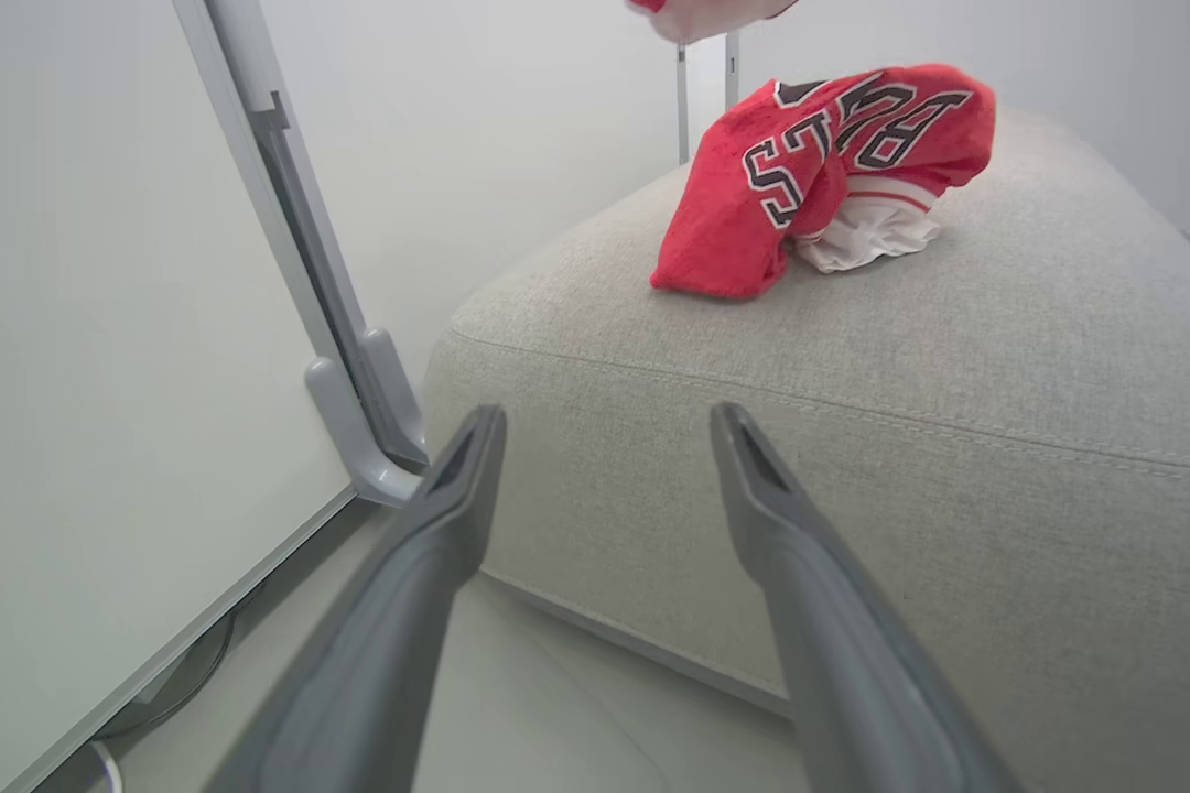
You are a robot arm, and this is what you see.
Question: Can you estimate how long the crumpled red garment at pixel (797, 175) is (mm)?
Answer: 187 mm

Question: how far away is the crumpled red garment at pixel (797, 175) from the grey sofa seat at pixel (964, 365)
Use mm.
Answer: 131 mm

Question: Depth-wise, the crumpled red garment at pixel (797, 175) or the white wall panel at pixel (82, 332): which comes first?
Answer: the crumpled red garment

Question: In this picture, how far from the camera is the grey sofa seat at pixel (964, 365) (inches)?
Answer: 10 in

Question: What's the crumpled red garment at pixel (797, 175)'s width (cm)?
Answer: 11 cm

